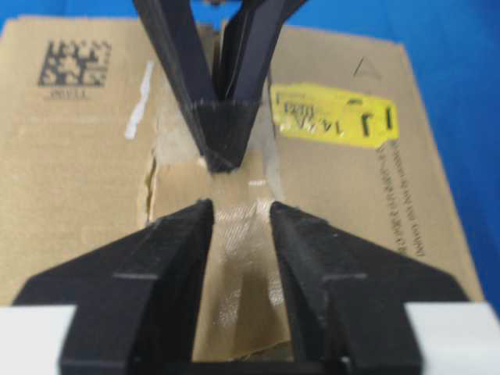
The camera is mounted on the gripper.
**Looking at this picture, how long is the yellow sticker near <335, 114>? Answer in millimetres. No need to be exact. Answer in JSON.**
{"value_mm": 59}

